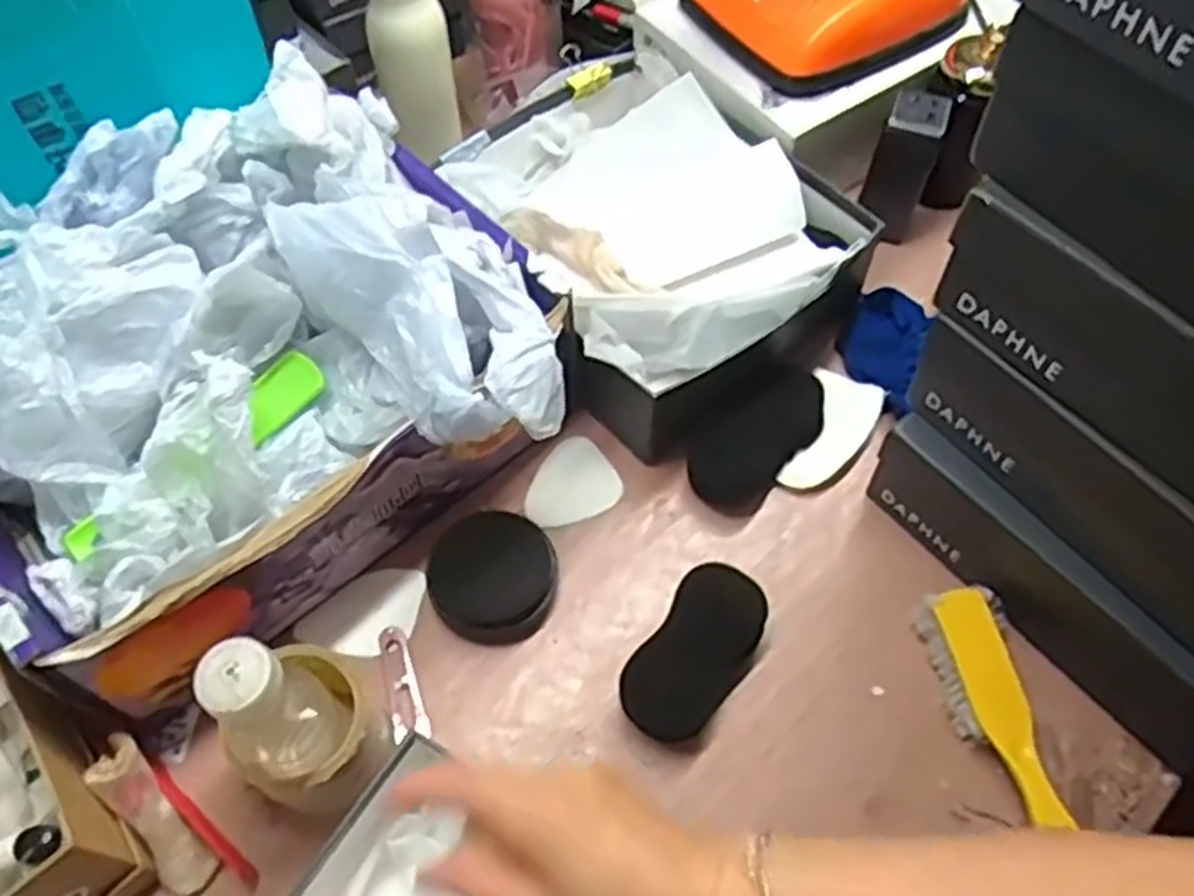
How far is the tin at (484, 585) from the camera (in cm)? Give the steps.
Edges: (492, 509), (492, 645)
Physical size ≈ 9.8 cm
Size in the image = 645 - 509 = 136 px
Focal length ≈ 930 px
Depth = focal length · physical size / size in the image = 930 · 9.8 / 136 = 67.0 cm
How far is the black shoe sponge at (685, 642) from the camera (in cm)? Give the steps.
Edges: (748, 575), (643, 732)
Physical size ≈ 13.1 cm
Size in the image = √((748 - 643)² + (732 - 575)²) = 189 px
Depth = focal length · physical size / size in the image = 930 · 13.1 / 189 = 64.5 cm
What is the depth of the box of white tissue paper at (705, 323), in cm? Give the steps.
Edges: (543, 97), (737, 394)
Physical size ≈ 30.1 cm
Size in the image = √((737 - 543)² + (394 - 97)²) = 355 px
Depth = focal length · physical size / size in the image = 930 · 30.1 / 355 = 78.9 cm
